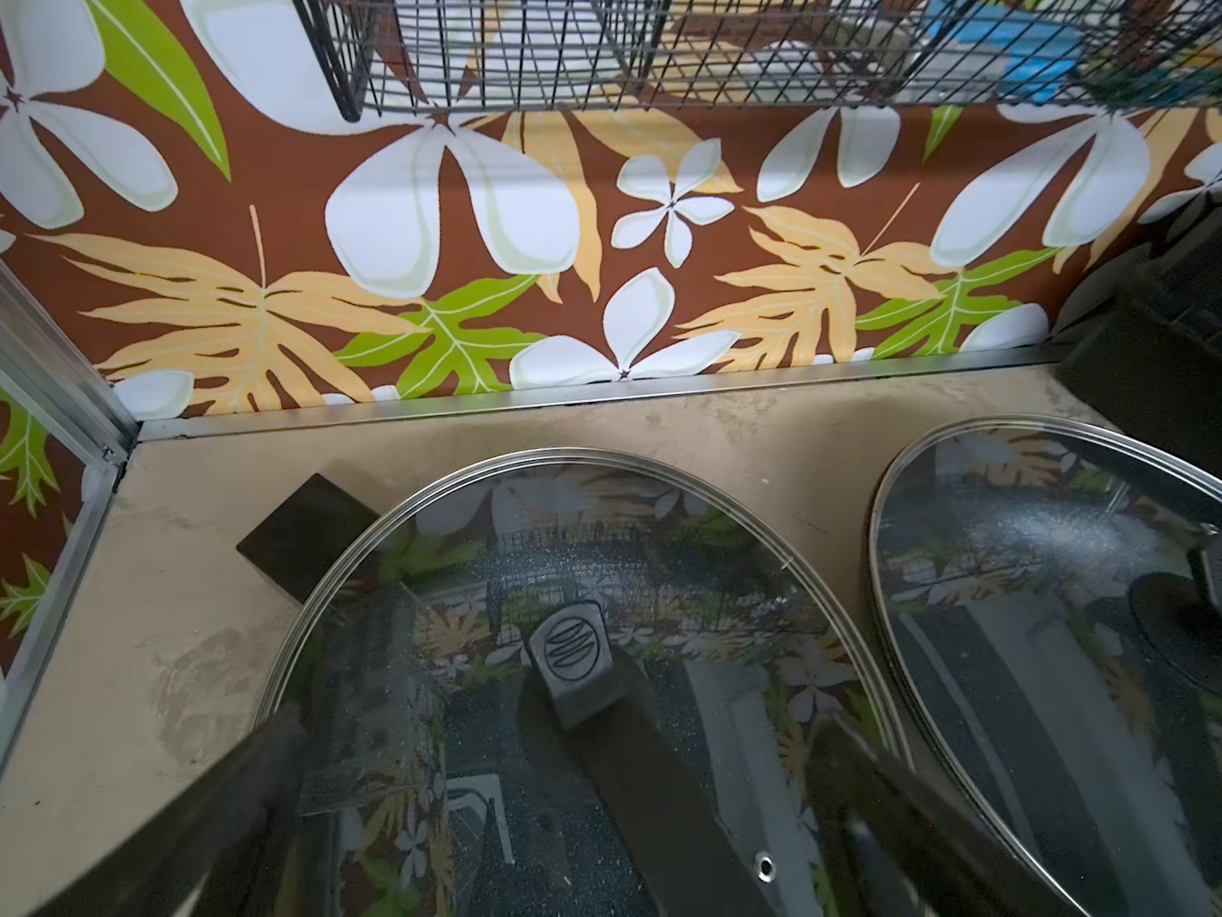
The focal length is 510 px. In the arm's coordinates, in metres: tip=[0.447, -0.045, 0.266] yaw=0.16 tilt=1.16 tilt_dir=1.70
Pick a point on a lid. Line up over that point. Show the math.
Lid: at (1159, 628)
Where the gripper would land: (538, 852)
Gap right in the image ~ 0.315 m
Gap up in the image ~ 0.079 m
Image right, in the arm's axes = (cos(yaw), sin(yaw)) = (cos(0.16), sin(0.16)) = (0.987, 0.159)
Image up, in the arm's axes = (-sin(yaw), cos(yaw)) = (-0.159, 0.987)
Move = gap right * image right + gap up * image up = 0.315 * (0.987, 0.159) + 0.079 * (-0.159, 0.987) = (0.298, 0.128) m
Target = tip + move = (0.447, -0.045) + (0.298, 0.128) = (0.745, 0.083) m
Length of the move = sqrt(0.298**2 + 0.128**2) = 0.324 m
Lined up before moving (within 0.02 m)? 0.324 >= 0.02, so no
